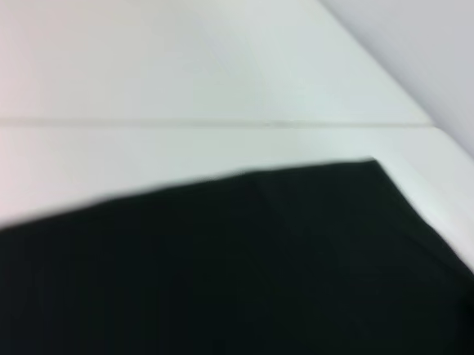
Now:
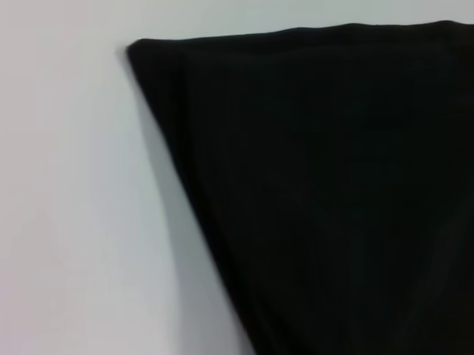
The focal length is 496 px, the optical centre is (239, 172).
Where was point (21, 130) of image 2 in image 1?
out of view
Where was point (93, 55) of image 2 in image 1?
out of view
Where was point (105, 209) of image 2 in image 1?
out of view
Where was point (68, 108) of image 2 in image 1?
out of view
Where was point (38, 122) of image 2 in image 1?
out of view
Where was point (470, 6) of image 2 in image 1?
[299, 159]
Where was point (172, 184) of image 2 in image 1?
out of view
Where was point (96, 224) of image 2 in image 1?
out of view
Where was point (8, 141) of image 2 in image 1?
out of view
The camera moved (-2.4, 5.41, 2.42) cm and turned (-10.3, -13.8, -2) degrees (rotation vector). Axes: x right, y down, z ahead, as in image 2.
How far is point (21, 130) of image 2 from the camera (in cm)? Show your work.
Match in image 1: out of view, so can't triangulate
Depth ≈ 22.6 cm
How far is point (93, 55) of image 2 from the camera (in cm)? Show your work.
Match in image 1: out of view, so can't triangulate
Depth ≈ 26.5 cm
